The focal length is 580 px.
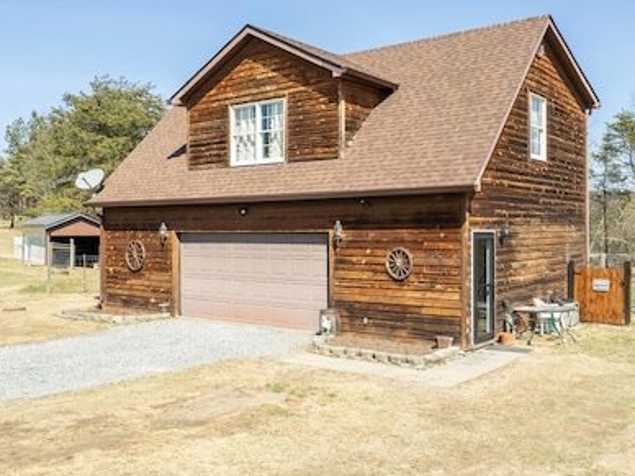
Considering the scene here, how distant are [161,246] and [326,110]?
21.3 ft

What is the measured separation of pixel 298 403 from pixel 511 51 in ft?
33.5

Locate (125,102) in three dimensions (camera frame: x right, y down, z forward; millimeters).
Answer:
(-14185, -10073, 43585)

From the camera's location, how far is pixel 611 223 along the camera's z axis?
36.2m

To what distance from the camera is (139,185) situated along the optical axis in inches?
702

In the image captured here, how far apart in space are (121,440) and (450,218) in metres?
7.30

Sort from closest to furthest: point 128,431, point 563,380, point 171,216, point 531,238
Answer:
1. point 128,431
2. point 563,380
3. point 531,238
4. point 171,216

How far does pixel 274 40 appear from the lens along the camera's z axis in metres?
14.6

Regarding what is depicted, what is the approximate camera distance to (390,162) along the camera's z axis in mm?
12750

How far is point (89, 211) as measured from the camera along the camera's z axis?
155 ft

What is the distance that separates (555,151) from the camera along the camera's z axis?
50.2ft

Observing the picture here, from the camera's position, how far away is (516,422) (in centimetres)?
746

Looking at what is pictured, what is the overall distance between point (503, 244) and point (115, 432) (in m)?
8.85

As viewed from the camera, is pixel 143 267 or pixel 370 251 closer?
pixel 370 251

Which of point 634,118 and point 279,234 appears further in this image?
point 634,118

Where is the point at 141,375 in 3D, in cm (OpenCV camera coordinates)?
(-307, 240, 1035)

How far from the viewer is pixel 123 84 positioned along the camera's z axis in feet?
146

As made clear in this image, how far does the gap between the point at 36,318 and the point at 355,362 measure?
35.4 feet

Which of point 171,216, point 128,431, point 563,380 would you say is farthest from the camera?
point 171,216

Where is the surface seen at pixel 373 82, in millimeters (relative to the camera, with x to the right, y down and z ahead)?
(1442, -3948, 14659)

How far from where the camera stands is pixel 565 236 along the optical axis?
52.2 ft

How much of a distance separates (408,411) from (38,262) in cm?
3770

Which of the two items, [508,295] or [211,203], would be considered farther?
[211,203]
